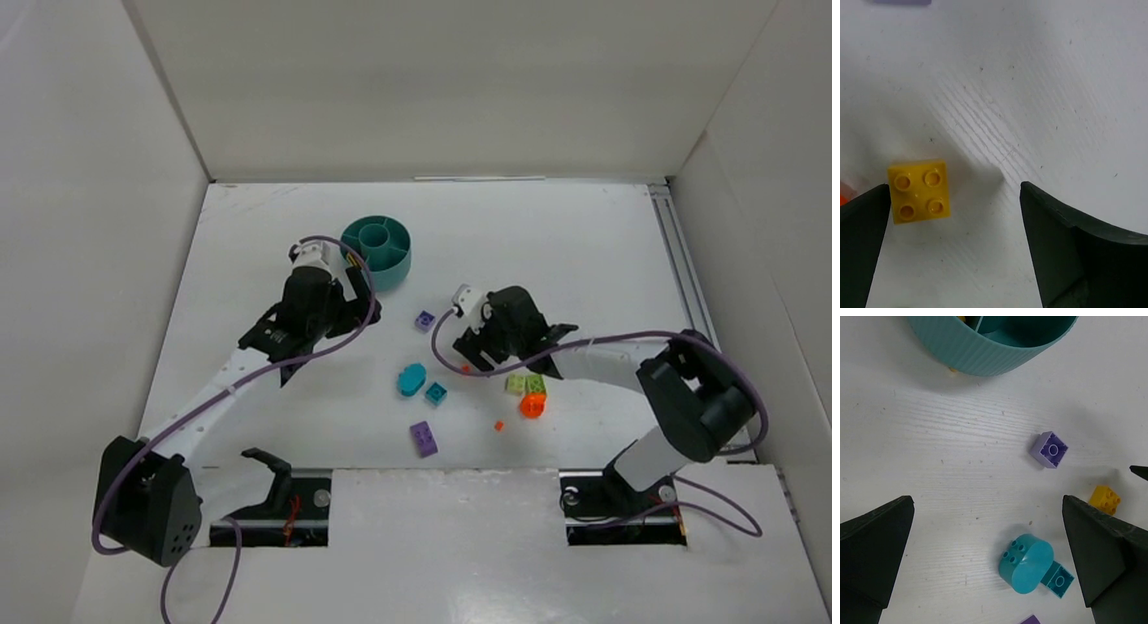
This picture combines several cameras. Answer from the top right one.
[request] Exceeds 1 centimetre in width: the yellow brick near [917, 190]? Return a boolean.
[reply] True
[request] Give the depth of the yellow brick near [917, 190] relative to the camera. In centimeters, please.
[reply] 13.7 centimetres
